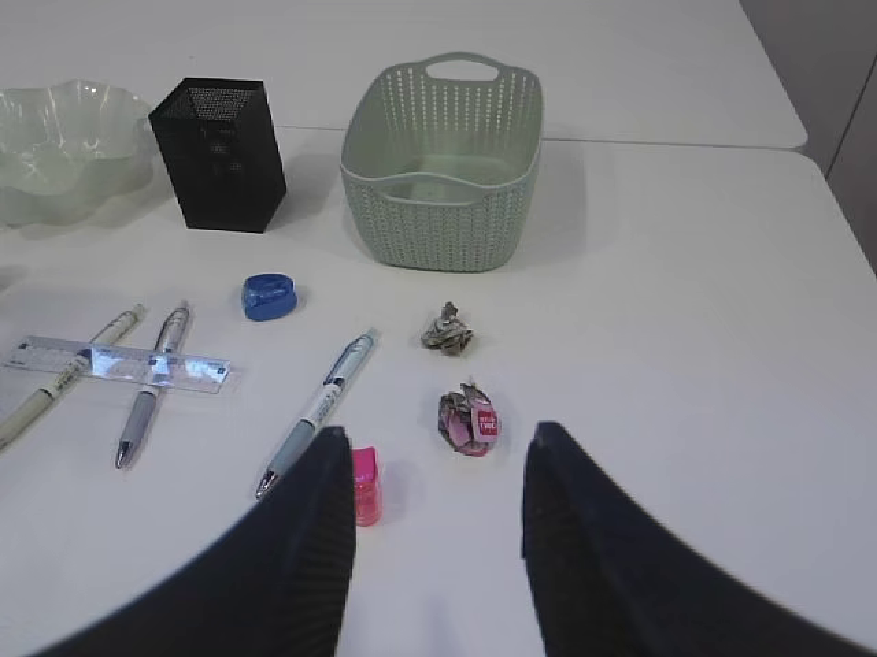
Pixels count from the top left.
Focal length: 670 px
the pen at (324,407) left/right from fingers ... Left 6.8 cm
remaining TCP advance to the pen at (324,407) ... 27.7 cm
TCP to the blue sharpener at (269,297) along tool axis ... 36.7 cm
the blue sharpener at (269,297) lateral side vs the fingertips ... Left
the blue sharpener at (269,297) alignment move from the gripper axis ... Left 11.8 cm, down 13.3 cm
